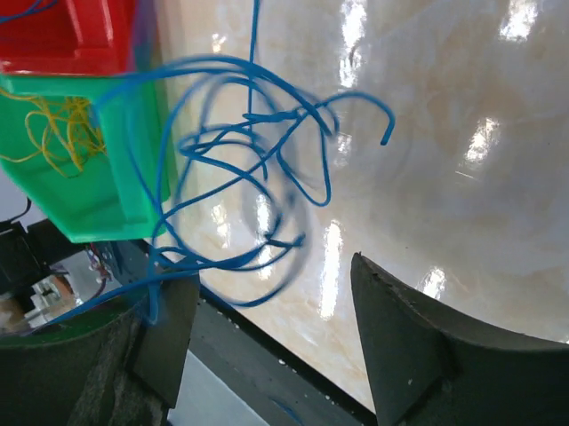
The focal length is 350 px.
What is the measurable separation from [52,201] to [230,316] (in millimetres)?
178

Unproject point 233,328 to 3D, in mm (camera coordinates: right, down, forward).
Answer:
(-47, 105, 323)

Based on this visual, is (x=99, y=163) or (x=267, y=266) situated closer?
(x=267, y=266)

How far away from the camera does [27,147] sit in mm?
313

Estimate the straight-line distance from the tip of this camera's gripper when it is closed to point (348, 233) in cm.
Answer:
4.9

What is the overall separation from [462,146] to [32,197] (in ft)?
1.045

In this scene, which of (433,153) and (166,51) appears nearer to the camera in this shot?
(433,153)

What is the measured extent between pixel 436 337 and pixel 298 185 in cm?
12.7

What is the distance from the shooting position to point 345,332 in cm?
21.7

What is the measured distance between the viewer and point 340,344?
22.6cm

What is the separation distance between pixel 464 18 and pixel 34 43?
0.225m

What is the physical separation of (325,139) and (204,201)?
0.129 meters

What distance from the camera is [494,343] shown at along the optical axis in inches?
2.49

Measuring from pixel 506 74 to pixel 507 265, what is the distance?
0.230 feet

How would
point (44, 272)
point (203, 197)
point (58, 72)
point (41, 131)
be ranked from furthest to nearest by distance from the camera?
point (44, 272)
point (41, 131)
point (203, 197)
point (58, 72)

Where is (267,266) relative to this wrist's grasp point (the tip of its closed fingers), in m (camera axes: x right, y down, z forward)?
(-0.008, 0.015, 0.095)

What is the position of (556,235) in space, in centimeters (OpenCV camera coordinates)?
(9.2, 0.7, 11.7)

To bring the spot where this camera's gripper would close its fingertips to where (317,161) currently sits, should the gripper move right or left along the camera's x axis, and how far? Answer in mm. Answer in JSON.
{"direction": "right", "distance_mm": 20}

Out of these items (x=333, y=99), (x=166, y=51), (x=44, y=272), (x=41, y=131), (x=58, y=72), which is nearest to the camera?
(x=333, y=99)

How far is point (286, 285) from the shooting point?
237 mm

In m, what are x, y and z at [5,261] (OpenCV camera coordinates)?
(-0.334, 0.054, 0.413)

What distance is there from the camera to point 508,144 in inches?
4.51

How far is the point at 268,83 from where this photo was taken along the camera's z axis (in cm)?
17.2

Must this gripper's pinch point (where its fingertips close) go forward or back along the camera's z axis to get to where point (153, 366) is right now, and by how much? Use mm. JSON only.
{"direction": "back", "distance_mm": 56}

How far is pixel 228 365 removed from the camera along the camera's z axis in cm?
36.4

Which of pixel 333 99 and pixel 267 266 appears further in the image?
pixel 267 266

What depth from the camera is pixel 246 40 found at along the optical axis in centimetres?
16.9
